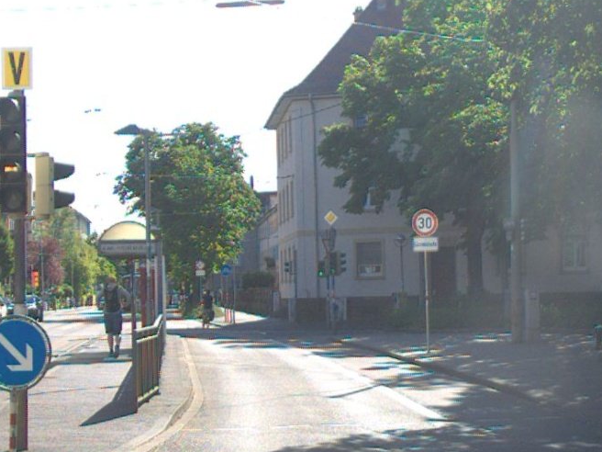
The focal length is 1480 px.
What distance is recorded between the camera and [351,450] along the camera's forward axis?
1431 cm

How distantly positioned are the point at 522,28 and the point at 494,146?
21283mm

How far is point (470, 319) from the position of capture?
4521 cm

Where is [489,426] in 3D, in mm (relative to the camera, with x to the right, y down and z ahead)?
(2206, 2237, 17205)

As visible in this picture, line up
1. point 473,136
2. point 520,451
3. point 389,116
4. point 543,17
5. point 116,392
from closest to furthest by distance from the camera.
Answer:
point 520,451 → point 116,392 → point 543,17 → point 473,136 → point 389,116

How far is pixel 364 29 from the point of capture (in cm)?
7317

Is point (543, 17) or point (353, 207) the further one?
point (353, 207)

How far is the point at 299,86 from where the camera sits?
70564mm

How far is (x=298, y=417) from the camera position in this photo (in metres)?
18.5

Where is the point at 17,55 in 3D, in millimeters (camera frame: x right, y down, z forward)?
(-2763, -1587, 14652)

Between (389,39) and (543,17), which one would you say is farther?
(389,39)

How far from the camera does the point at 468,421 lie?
17729 millimetres

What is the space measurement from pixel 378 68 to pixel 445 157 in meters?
14.1

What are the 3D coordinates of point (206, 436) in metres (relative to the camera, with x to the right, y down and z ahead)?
(-1.00, 2.14, 15.75)

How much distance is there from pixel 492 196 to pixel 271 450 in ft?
117

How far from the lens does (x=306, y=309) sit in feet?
230

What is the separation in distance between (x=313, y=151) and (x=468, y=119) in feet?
62.1

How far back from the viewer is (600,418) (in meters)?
18.3

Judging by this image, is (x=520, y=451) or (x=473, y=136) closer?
(x=520, y=451)

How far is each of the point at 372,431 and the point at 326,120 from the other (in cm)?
5375

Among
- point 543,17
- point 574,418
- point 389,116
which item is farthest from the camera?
point 389,116

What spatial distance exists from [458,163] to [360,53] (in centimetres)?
1692

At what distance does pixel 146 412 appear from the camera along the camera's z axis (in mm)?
18048
